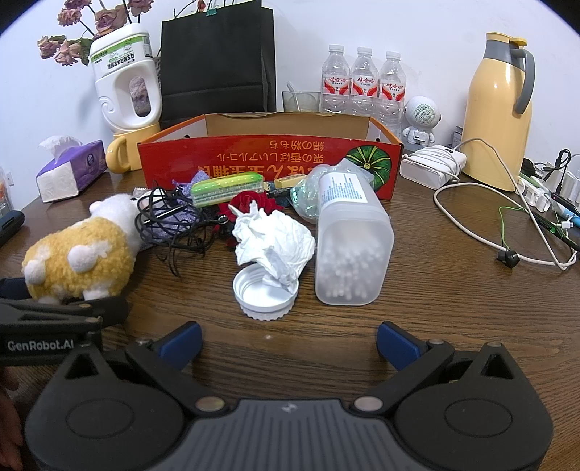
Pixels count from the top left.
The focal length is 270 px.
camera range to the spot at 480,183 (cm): 39
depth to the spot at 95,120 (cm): 63
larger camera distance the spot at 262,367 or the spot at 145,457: spot at 262,367
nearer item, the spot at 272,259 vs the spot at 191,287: spot at 272,259
